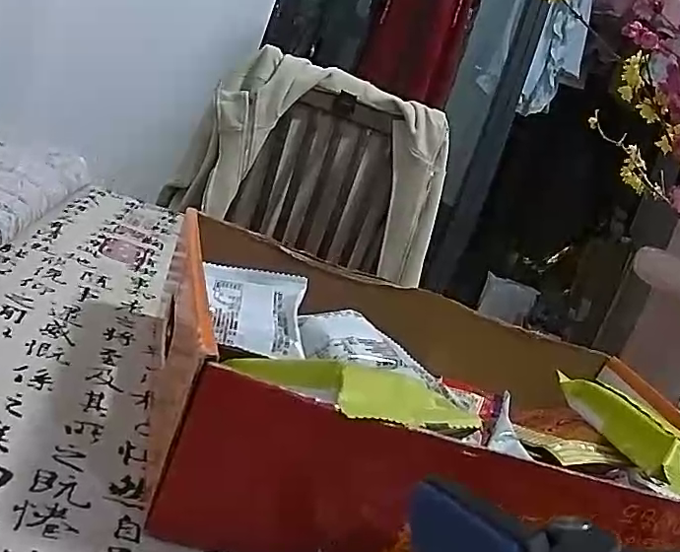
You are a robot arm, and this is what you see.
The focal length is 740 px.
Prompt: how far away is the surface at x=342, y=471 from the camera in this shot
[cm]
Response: That's 23.9 centimeters.

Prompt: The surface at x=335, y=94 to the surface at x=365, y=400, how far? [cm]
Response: approx 132.7 centimeters

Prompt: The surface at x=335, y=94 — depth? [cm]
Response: The surface at x=335, y=94 sits about 150.0 centimeters away.

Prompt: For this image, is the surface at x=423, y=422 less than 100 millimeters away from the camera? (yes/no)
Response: no

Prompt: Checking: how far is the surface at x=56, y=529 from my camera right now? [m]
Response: Around 0.220 meters.

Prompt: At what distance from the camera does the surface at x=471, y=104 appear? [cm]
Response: The depth is 234.8 centimeters.

